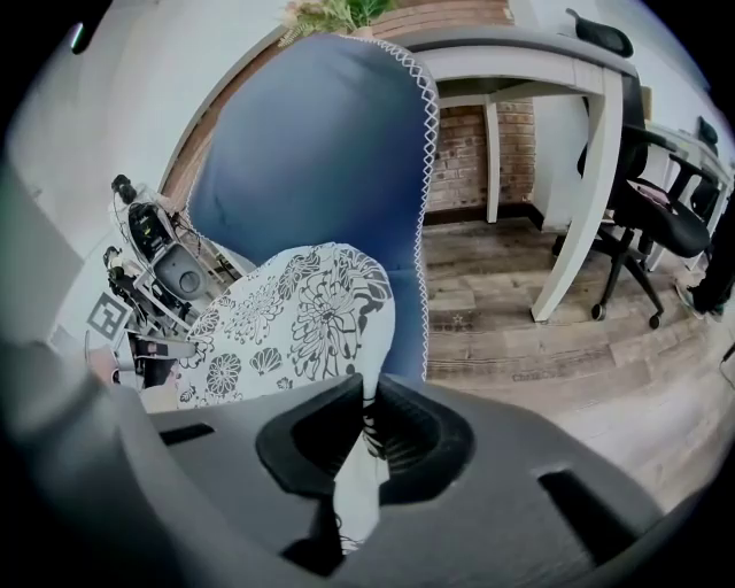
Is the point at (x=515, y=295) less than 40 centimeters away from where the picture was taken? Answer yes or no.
no
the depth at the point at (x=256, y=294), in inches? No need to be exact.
9 inches
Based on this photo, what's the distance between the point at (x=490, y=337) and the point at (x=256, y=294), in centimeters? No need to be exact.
101 centimeters
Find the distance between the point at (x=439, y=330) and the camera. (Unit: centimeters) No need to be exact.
90 centimeters
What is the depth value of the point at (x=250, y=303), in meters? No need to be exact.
0.22 meters
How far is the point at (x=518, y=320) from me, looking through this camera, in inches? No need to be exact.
31 inches
